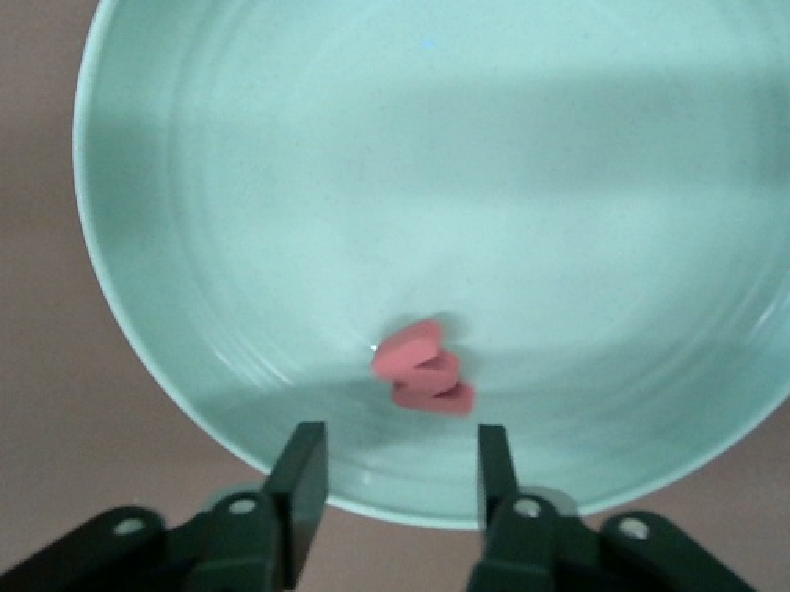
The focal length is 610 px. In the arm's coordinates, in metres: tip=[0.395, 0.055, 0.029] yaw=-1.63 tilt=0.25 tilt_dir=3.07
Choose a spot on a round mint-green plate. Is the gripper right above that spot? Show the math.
Round mint-green plate: at (568, 111)
Spot straight below the gripper: (408, 399)
Error right in the picture ≈ 0.045 m
Error up in the picture ≈ 0.088 m
Picture right, in the arm's axes = (cos(yaw), sin(yaw)) = (cos(-1.63), sin(-1.63)) = (-0.059, -0.998)
Picture up, in the arm's axes = (-sin(yaw), cos(yaw)) = (0.998, -0.059)
Move = error right · picture right + error up · picture up = 0.045 · (-0.059, -0.998) + 0.088 · (0.998, -0.059) = (0.085, -0.050) m
Goal = tip + move = (0.395, 0.055) + (0.085, -0.050) = (0.480, 0.005) m
Distance to move = √(0.085² + (-0.050)²) = 0.099 m
Lined up (within 0.02 m)? 0.099 ≥ 0.02, so no
